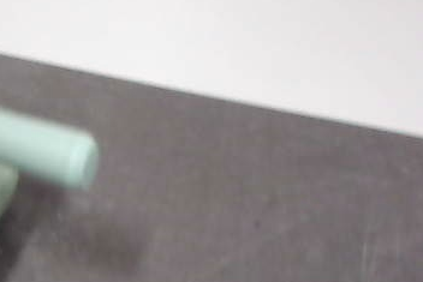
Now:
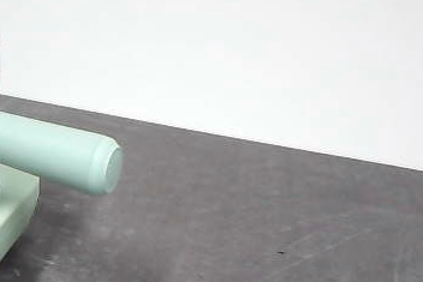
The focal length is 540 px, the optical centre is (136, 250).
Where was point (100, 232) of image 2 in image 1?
[81, 205]
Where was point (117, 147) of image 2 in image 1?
[94, 144]
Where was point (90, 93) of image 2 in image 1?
[72, 51]
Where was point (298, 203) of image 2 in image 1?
[277, 171]
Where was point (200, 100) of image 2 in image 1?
[183, 59]
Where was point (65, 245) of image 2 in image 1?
[46, 220]
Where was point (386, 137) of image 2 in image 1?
[367, 99]
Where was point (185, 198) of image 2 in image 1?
[166, 167]
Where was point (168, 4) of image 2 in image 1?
out of view
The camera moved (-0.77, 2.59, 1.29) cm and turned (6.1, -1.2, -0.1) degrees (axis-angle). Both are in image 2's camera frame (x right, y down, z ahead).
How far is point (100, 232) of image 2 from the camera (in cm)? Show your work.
In image 1: (81, 205)
Lens distortion: small
Without the rotation = (81, 205) rotated by (-6.1, 1.2, 0.1) degrees = (93, 263)
Disparity in y = 263 − 232 = 31 px
Pixels from centre = 263 − 250 = 13 px
Depth = (focal length × move down − pixels from centre × move ahead) ÷ disparity = (540 × 2.59 − 13 × 1.29) ÷ 31 = (1398.6 − 16.77) ÷ 31 = 1381.83 ÷ 31 = 44.6 cm
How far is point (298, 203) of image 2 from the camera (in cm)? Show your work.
In image 1: (277, 171)
Lens distortion: small
Without the rotation = (277, 171) rotated by (-6.1, 1.2, 0.1) degrees = (288, 229)
Disparity in y = 229 − 203 = 26 px
Pixels from centre = 229 − 250 = -21 px
Depth = (focal length × move down − pixels from centre × move ahead) ÷ disparity = (540 × 2.59 − (-21) × 1.29) ÷ 26 = (1398.6 − (-27.09)) ÷ 26 = 1425.69 ÷ 26 = 54.8 cm
